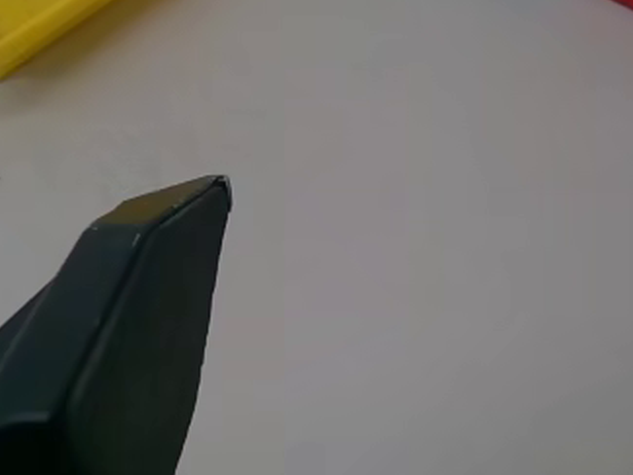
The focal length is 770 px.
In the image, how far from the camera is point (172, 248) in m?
0.083

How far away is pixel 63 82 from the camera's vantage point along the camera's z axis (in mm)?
287

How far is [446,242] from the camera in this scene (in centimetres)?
22.4

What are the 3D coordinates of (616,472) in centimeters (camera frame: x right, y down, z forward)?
(7.2, 5.7, 18.3)

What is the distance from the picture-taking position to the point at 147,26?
297 millimetres

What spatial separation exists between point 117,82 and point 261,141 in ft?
0.210

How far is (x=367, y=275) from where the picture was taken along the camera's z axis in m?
0.222

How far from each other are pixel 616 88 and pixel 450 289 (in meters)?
0.095

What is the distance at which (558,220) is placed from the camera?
0.728 ft

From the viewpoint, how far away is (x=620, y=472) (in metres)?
0.183

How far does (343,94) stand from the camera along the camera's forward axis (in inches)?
10.36

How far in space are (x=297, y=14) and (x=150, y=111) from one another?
0.219ft

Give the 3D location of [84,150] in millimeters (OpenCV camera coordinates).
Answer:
(-77, -30, 267)

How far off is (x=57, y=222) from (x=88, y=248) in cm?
18.3

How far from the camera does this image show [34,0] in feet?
0.882

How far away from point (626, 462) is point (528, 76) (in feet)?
0.430

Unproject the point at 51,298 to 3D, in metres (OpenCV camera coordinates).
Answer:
(-0.023, 0.005, 0.072)

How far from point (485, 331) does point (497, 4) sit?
0.445 ft
